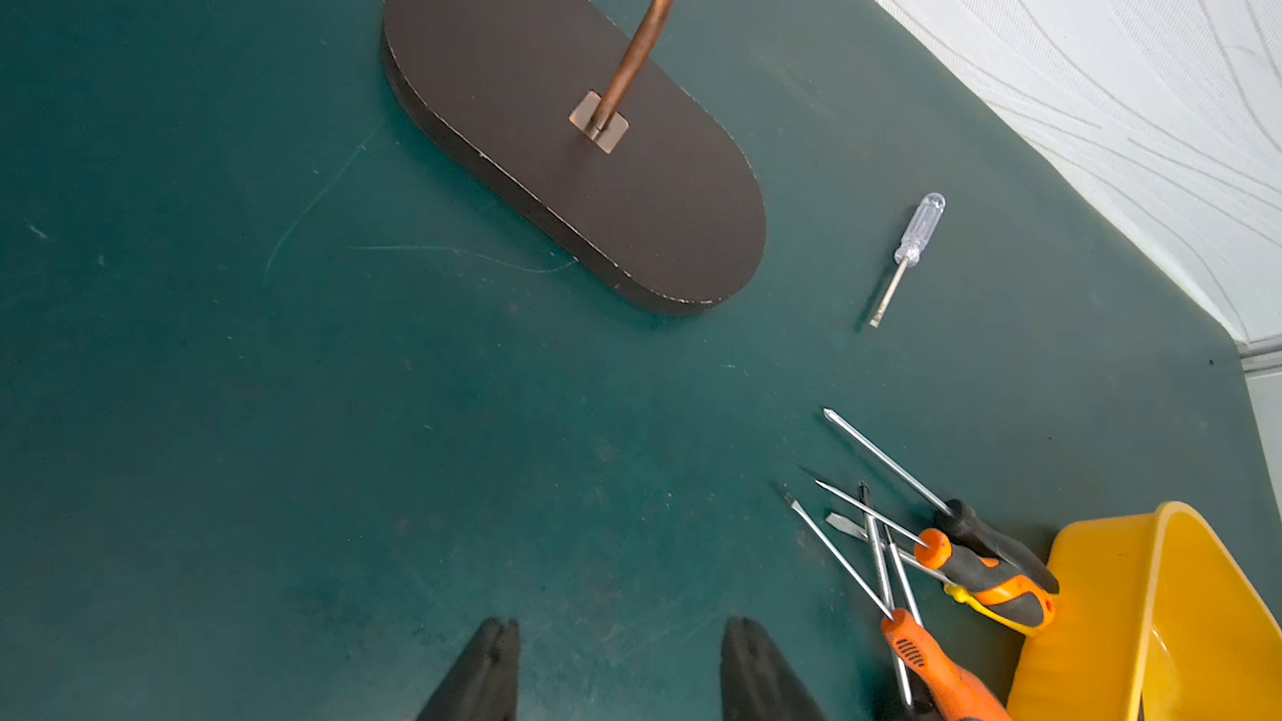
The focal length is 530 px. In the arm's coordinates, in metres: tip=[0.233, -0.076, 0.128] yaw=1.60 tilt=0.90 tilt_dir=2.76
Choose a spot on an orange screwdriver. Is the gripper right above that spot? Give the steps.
Orange screwdriver: at (1014, 600)
Spot straight below the gripper: (480, 602)
Gap right in the image ~ 0.278 m
Gap up in the image ~ -0.008 m
Image right, in the arm's axes = (cos(yaw), sin(yaw)) = (cos(1.60), sin(1.60)) = (-0.029, 1.000)
Image up, in the arm's axes = (-sin(yaw), cos(yaw)) = (-1.000, -0.029)
Move = gap right * image right + gap up * image up = 0.278 * (-0.029, 1.000) + (-0.008) * (-1.000, -0.029) = (0.000, 0.278) m
New position = tip + move = (0.233, -0.076) + (0.000, 0.278) = (0.233, 0.202) m
Distance to move = sqrt(0.000**2 + 0.278**2) = 0.278 m
Lined up (within 0.02 m)? 0.278 >= 0.02, so no
